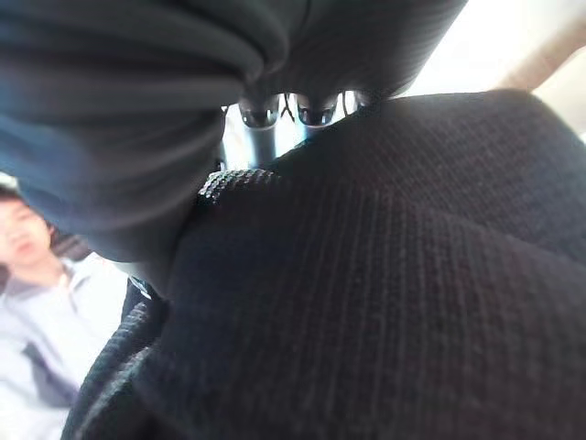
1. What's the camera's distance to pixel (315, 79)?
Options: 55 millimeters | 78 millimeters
78 millimeters
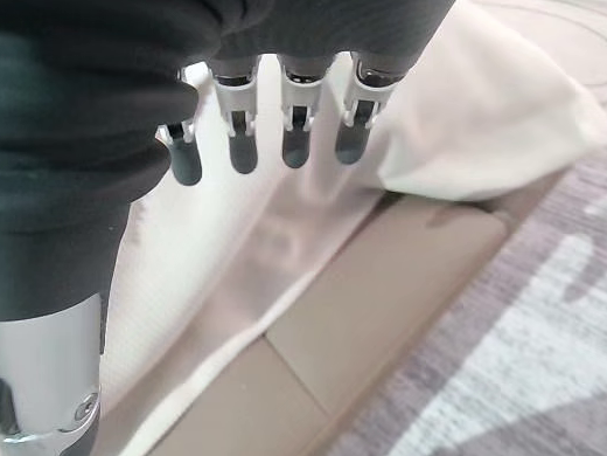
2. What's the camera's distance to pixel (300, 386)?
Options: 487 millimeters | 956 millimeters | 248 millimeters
248 millimeters
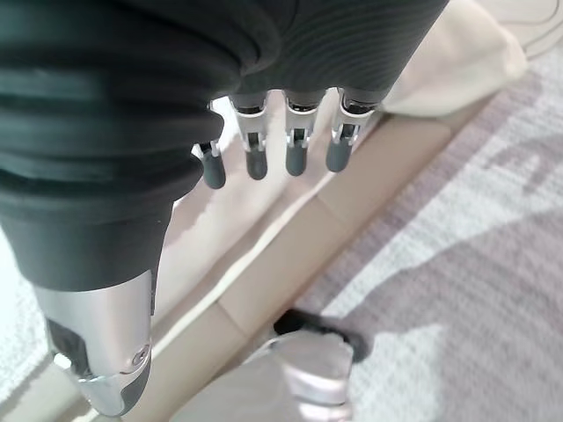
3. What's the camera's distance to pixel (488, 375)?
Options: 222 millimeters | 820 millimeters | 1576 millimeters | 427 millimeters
427 millimeters
